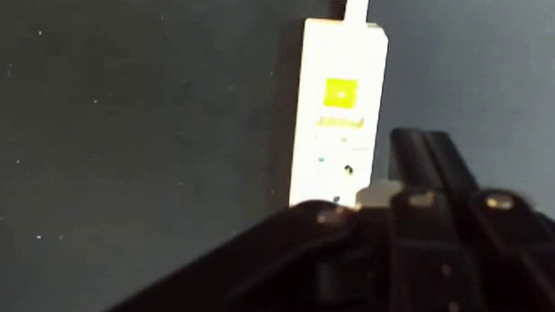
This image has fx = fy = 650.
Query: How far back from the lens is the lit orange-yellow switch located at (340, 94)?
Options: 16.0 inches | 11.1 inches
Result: 16.0 inches
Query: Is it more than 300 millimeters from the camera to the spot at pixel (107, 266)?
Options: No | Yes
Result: Yes
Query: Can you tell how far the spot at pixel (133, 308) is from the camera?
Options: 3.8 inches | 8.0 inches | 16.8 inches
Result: 3.8 inches
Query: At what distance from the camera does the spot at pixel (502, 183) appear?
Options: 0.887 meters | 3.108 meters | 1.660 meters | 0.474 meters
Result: 0.474 meters
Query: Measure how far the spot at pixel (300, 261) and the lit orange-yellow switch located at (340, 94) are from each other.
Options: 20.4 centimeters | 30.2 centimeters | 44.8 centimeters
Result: 30.2 centimeters
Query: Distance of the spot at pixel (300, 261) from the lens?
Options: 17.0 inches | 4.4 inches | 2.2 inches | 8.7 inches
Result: 4.4 inches
